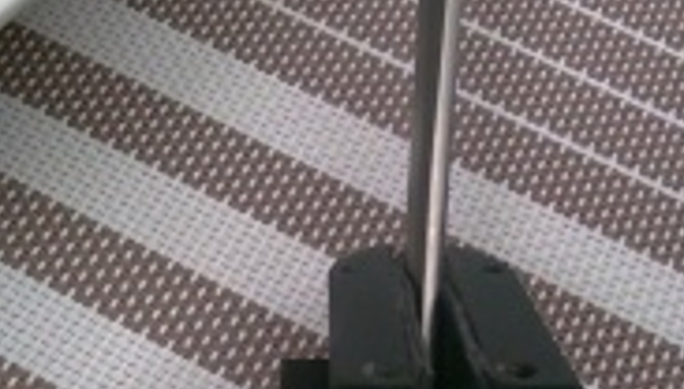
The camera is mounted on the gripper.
Tell me how far into the scene the placemat @ (x=674, y=102) sits, measured from the camera. (in centimeters) Return JSON.

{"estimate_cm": 13.5}

Range to the spot at (x=476, y=102) (centimeters)? Return JSON.

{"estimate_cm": 13.1}

how far away is the placemat @ (x=674, y=102) from the spot at (x=136, y=368)
(in centimeters) Return JSON.

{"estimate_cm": 9.5}

How far from the camera would you say the spot at (x=136, y=368) is (centimeters)? Return JSON.

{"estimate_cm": 10.8}

Along the viewing direction, how far away is the spot at (x=65, y=289) (centimeters)? Return JSON.

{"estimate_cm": 11.2}

